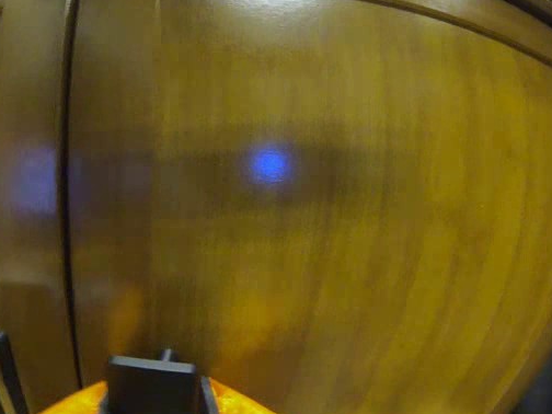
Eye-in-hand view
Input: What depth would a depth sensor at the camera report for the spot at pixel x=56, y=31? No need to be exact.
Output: Roughly 10 centimeters
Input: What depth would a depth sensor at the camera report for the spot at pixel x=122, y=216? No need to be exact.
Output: Roughly 11 centimeters
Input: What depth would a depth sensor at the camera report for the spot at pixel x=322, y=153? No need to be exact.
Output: Roughly 12 centimeters
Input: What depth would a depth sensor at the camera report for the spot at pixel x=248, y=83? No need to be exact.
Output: Roughly 11 centimeters
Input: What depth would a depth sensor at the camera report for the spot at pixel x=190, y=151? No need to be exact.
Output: Roughly 11 centimeters
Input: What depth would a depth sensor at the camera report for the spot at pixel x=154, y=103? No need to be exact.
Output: Roughly 11 centimeters
